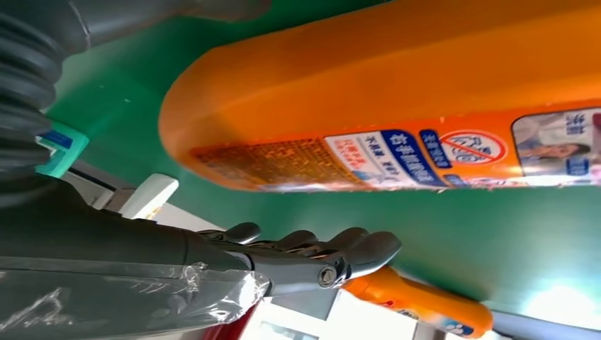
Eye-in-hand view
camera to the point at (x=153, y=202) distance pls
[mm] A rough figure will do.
366 mm
